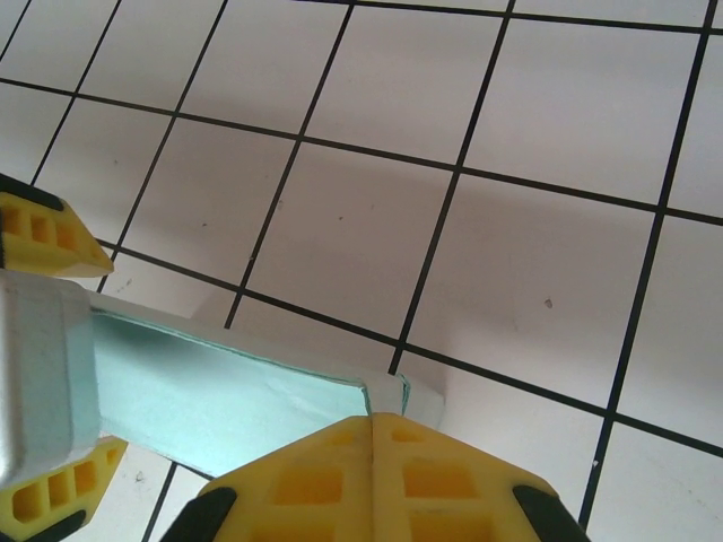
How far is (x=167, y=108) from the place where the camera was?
0.310 metres

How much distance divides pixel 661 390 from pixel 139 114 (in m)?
0.356

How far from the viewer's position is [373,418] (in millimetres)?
88

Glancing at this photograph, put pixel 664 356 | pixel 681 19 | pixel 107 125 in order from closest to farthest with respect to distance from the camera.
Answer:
pixel 664 356, pixel 681 19, pixel 107 125

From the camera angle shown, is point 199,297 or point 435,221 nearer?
point 435,221

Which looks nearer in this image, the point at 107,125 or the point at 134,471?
the point at 134,471

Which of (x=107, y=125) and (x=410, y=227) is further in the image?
(x=107, y=125)

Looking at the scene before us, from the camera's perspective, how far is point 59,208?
177 millimetres

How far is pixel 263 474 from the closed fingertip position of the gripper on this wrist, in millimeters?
31

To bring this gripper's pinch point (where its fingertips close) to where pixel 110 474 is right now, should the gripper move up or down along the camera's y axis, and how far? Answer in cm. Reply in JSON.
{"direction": "down", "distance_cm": 4.5}

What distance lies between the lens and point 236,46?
1.008 ft

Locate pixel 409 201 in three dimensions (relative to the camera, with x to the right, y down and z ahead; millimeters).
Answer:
(27, -41, 247)

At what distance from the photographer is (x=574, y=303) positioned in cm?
21.2

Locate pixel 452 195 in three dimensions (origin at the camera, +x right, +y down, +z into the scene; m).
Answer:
(0.049, -0.043, 0.241)

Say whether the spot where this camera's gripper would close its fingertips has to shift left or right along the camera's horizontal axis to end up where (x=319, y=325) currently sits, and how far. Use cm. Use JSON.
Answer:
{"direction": "left", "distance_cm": 2.5}

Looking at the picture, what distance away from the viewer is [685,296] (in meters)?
0.201

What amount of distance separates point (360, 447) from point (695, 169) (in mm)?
226

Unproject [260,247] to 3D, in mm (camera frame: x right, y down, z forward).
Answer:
(-60, -17, 265)

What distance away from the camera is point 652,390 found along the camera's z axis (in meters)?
0.196

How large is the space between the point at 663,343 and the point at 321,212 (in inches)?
7.21

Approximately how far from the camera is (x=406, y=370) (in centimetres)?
22.6

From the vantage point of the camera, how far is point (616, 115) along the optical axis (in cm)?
22.8

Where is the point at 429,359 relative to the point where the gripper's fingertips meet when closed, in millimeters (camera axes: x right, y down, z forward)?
(32, 8, 131)

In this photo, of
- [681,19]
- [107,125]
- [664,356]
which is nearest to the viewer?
[664,356]

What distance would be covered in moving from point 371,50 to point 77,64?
0.240m

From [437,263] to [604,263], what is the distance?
80 millimetres

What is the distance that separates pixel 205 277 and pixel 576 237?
0.683 feet
